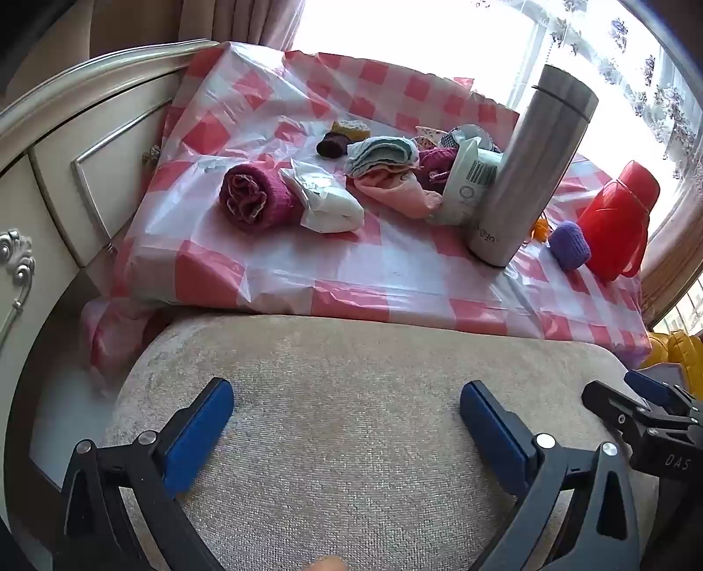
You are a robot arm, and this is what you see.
Along the viewing direction, how far away is the rolled magenta cloth seen at 255,198? Answer in inches.
Answer:
7.9
Looking at this photo, what's the depth of the beige stool seen at 352,374? Answer in inches.
Answer:
5.2
Is the spot at pixel 307,400 less than 2 inches from the camera?
Answer:
no
Find the depth of the white soft packet seen at 325,202. Answer in inches.
Answer:
8.5
